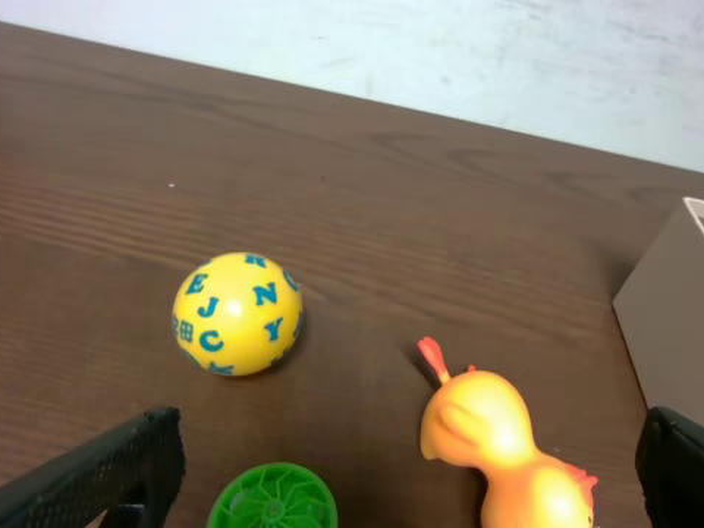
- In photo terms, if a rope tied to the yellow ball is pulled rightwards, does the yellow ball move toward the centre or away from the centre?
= toward the centre
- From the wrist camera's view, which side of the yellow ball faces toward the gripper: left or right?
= right
